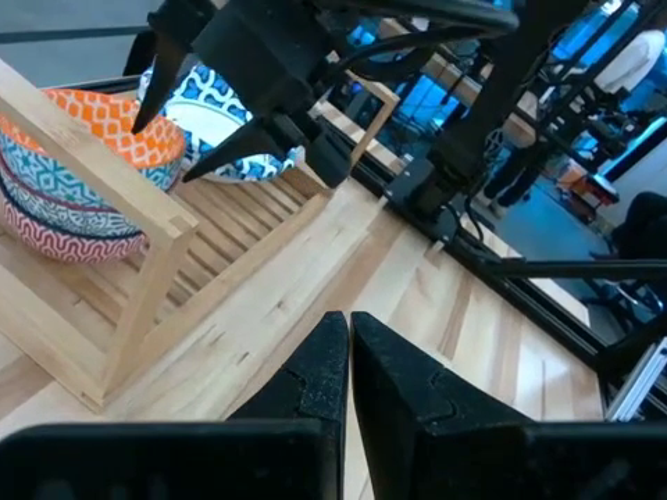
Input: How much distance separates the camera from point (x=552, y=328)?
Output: 72.2 centimetres
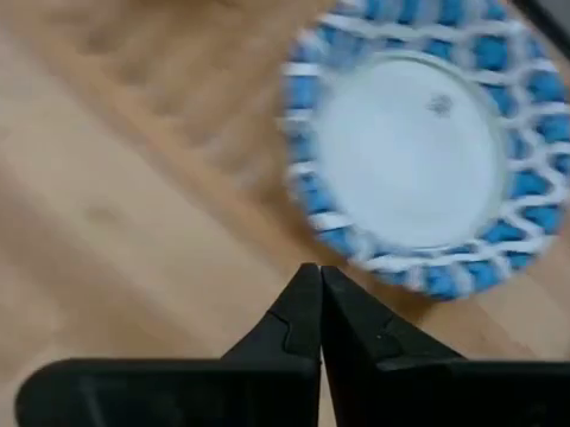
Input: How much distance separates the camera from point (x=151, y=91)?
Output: 23.7 centimetres
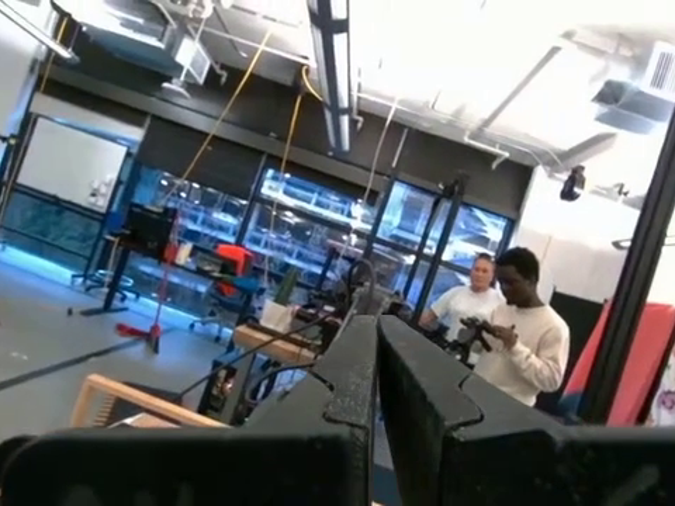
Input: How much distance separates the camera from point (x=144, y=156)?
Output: 532.8 centimetres
